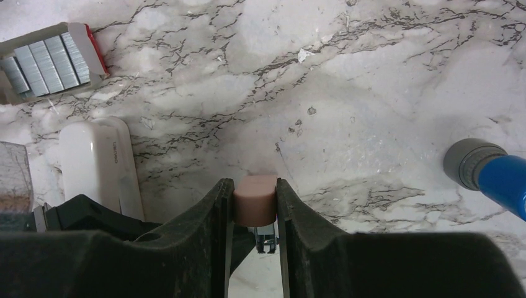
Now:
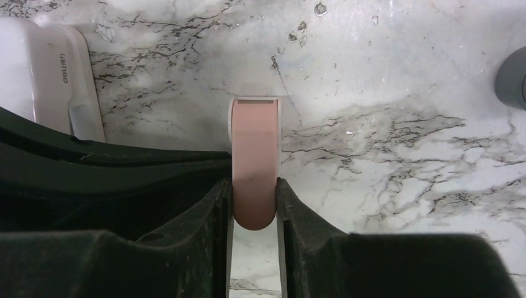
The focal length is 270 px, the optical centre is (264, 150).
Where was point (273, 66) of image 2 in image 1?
[277, 150]
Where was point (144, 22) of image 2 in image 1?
[178, 116]
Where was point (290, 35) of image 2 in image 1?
[289, 128]
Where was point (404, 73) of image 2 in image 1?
[376, 156]
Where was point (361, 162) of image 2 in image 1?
[347, 221]
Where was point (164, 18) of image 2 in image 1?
[194, 114]
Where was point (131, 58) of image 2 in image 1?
[166, 141]
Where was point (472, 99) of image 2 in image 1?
[428, 175]
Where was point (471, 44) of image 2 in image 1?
[423, 137]
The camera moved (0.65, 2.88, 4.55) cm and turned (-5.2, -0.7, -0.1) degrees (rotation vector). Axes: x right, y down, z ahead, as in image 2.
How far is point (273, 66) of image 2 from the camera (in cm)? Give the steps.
Same point in image 1: (277, 150)
Lens distortion: small
Without the rotation = (277, 150) rotated by (5.2, 0.7, 0.1) degrees = (280, 125)
Disparity in y = 125 - 66 = 59 px
Pixels from centre = 125 - 150 = -25 px
Depth = (focal length × move down - pixels from centre × move ahead) / disparity = (270 × 2.88 - (-25) × 4.55) / 59 = (777.6 - (-113.75)) / 59 = 891.35 / 59 = 15.1 cm
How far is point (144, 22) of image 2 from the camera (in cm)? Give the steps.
Same point in image 1: (178, 116)
Lens distortion: small
Without the rotation = (178, 116) rotated by (5.2, 0.7, 0.1) degrees = (180, 91)
Disparity in y = 91 - 22 = 69 px
Pixels from centre = 91 - 150 = -59 px
Depth = (focal length × move down - pixels from centre × move ahead) / disparity = (270 × 2.88 - (-59) × 4.55) / 69 = (777.6 - (-268.45)) / 69 = 1046.05 / 69 = 15.2 cm
